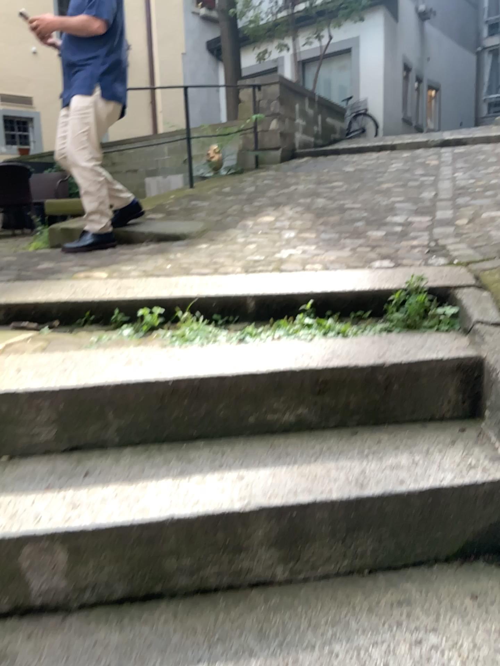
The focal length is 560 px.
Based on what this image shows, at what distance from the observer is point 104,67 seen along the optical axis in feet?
9.62

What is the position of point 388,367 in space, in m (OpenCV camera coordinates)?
(0.35, 0.10, 1.42)

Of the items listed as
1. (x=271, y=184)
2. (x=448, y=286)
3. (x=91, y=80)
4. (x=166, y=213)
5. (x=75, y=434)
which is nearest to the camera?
(x=75, y=434)

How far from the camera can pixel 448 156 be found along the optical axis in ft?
14.8

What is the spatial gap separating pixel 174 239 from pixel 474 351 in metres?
1.75

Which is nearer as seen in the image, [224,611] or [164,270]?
[224,611]

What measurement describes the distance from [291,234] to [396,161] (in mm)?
2351

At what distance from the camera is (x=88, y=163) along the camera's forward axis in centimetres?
299

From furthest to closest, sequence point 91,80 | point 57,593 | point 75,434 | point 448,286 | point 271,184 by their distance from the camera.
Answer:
point 271,184, point 91,80, point 448,286, point 75,434, point 57,593

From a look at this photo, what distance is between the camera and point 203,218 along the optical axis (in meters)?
3.32

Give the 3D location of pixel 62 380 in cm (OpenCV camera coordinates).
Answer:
(-44, 13, 132)

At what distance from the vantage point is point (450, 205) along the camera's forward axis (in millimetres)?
3002

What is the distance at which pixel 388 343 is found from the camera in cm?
153

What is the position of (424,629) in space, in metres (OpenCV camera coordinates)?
(0.30, 0.53, 0.97)

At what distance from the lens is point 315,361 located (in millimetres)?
1416

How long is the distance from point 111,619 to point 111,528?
0.51ft

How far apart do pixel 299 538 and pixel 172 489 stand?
272 mm

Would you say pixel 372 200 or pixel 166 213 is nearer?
pixel 372 200

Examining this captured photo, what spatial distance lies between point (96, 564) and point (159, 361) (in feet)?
1.62

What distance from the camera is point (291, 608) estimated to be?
103 centimetres

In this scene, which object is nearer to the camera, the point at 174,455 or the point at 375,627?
the point at 375,627

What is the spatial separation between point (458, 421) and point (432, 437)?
0.14 m

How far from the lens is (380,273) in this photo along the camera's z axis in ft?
6.39
